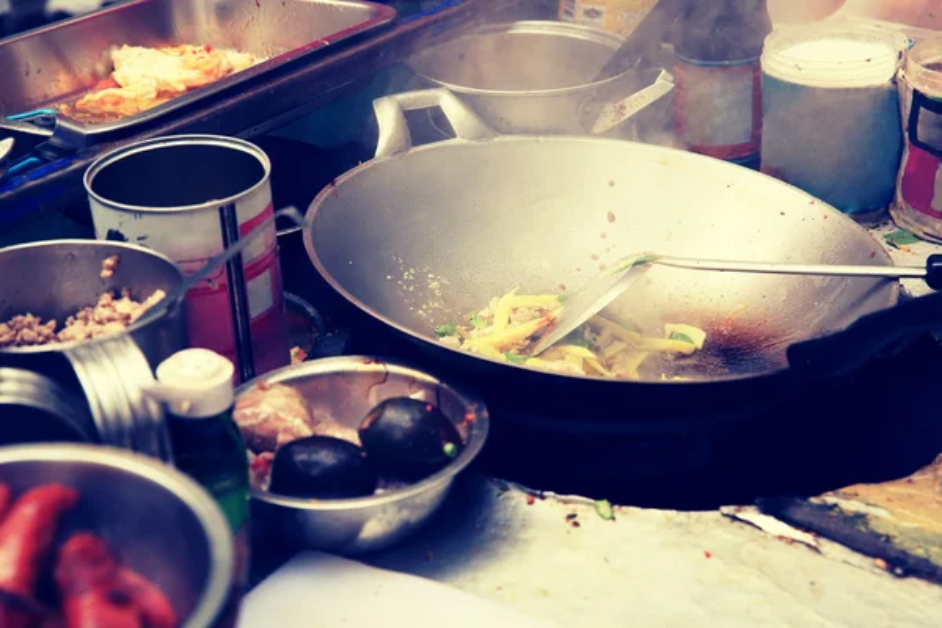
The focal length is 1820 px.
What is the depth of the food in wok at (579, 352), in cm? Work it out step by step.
Endpoints: (435, 331), (705, 340)
Actual size ≈ 16.8 cm
Size in pixels = √((705 - 435)² + (340 - 331)²) = 270 px
Distance = focal length × actual size / size in pixels = 1820 × 16.8 / 270 = 113.2 cm
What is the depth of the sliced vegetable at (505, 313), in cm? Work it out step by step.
Endpoints: (508, 291), (498, 332)
Actual size ≈ 2.7 cm
Size in pixels = √((508 - 498)² + (332 - 291)²) = 42 px
Distance = focal length × actual size / size in pixels = 1820 × 2.7 / 42 = 117.0 cm
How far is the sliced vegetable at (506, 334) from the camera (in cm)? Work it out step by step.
Endpoints: (472, 346), (552, 319)
Actual size ≈ 5.1 cm
Size in pixels = √((552 - 472)² + (346 - 319)²) = 84 px
Distance = focal length × actual size / size in pixels = 1820 × 5.1 / 84 = 110.5 cm
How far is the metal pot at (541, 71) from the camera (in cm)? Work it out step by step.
Endpoints: (409, 63), (661, 69)
Actual size ≈ 20.0 cm
Size in pixels = √((661 - 409)² + (69 - 63)²) = 252 px
Distance = focal length × actual size / size in pixels = 1820 × 20.0 / 252 = 144.4 cm
